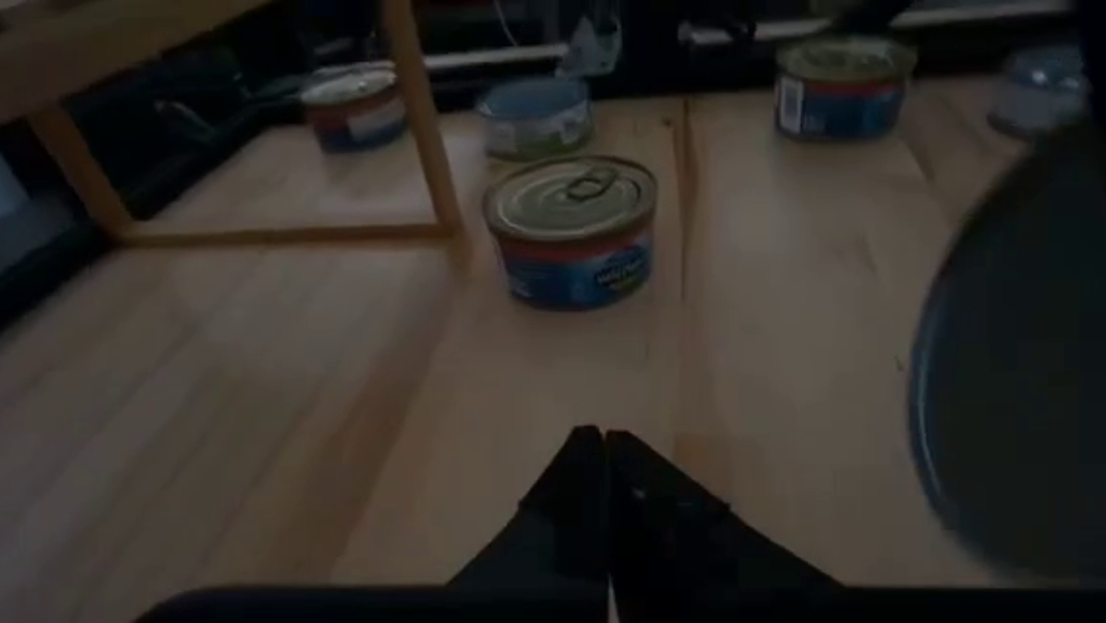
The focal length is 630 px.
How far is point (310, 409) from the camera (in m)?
0.272
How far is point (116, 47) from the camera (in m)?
0.151
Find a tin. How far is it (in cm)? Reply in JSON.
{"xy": [573, 206], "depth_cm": 29.8}
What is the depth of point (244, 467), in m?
0.250
